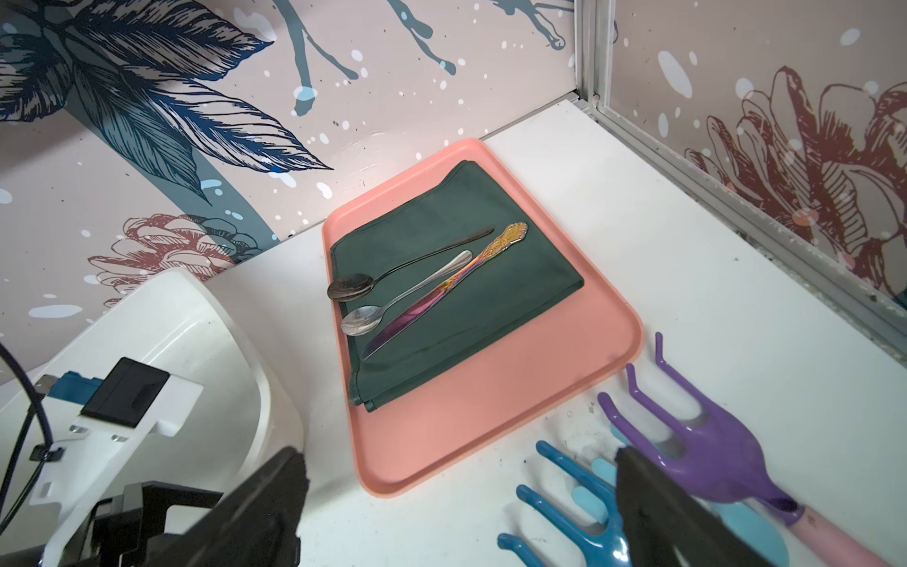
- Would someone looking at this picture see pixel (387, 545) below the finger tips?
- yes
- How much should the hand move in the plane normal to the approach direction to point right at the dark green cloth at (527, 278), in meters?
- 0.072 meters to the right and 0.055 meters down
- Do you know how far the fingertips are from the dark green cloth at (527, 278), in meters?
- 0.246 meters
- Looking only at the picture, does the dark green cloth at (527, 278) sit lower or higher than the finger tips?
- higher
